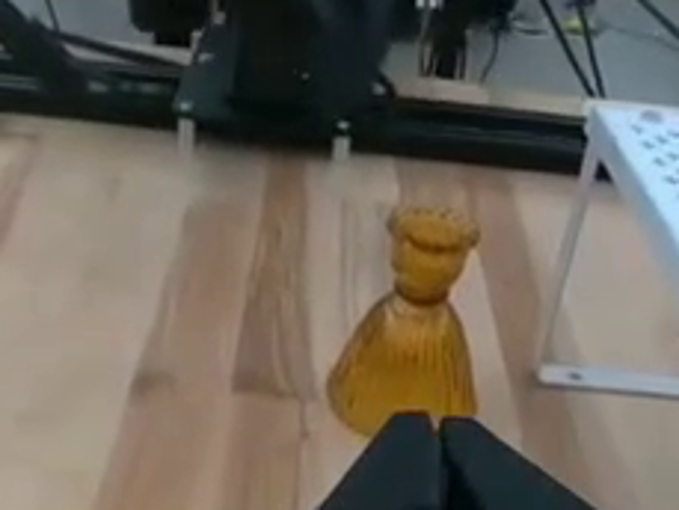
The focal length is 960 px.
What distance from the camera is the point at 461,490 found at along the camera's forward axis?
8.3cm

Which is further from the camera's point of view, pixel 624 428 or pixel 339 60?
pixel 624 428

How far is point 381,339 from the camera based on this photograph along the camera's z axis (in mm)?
415

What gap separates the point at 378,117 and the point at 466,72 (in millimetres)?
876

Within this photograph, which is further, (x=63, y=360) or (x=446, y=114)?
(x=446, y=114)

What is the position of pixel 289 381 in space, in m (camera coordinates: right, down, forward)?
(-0.023, 0.058, 0.442)

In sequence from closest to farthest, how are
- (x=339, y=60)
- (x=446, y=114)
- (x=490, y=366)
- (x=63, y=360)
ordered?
(x=339, y=60) < (x=63, y=360) < (x=490, y=366) < (x=446, y=114)

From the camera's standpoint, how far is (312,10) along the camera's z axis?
409 mm

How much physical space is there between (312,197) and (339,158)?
0.066 metres

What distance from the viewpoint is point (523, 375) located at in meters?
0.469

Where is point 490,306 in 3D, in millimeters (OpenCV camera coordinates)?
(82, 28, 522)

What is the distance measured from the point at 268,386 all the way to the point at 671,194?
198 millimetres

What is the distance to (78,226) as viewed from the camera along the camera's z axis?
544 mm

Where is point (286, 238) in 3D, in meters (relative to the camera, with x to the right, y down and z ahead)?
(-0.031, -0.009, 0.563)

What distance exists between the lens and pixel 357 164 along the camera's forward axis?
2.184 feet

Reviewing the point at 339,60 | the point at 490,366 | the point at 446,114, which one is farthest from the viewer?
the point at 446,114

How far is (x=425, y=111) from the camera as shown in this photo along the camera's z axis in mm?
713

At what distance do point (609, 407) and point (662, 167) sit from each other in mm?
142

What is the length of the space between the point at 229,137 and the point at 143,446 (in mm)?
328

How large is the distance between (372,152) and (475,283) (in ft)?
0.586

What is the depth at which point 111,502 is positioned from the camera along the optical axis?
0.363 metres

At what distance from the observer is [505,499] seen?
0.080 m
